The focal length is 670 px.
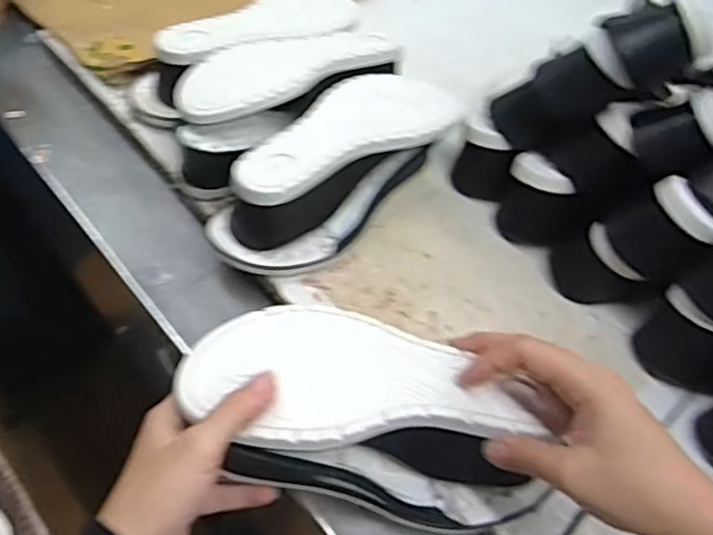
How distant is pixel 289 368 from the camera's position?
39.5cm

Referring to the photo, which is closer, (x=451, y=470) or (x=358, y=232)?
(x=451, y=470)

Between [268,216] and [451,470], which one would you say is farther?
[268,216]

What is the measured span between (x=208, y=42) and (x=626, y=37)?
0.333m

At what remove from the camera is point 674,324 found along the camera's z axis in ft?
1.754

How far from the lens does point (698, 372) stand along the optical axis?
1.738 ft

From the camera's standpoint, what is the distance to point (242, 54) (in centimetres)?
57.0

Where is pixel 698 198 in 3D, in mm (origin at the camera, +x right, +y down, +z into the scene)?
(235, -51, 508)

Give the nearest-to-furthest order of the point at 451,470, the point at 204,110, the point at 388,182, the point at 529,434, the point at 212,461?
the point at 212,461, the point at 529,434, the point at 451,470, the point at 204,110, the point at 388,182

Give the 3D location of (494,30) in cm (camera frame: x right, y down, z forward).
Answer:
(16.1, -28.4, 80.9)

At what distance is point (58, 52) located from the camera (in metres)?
0.650

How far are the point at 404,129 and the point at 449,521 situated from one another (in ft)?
0.935

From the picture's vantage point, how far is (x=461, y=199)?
619mm

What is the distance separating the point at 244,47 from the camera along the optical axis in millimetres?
581

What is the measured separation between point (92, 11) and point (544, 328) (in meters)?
0.564

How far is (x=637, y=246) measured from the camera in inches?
21.26

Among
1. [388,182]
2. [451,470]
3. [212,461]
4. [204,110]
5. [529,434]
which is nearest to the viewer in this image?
[212,461]

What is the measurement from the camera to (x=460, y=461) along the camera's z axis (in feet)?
1.524

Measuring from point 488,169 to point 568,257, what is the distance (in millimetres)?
100

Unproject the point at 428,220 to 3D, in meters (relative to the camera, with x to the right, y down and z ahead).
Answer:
(0.060, -0.043, 0.601)

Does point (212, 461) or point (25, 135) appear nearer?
point (212, 461)

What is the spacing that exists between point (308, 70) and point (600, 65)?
8.99 inches

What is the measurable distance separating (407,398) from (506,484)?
10.5cm
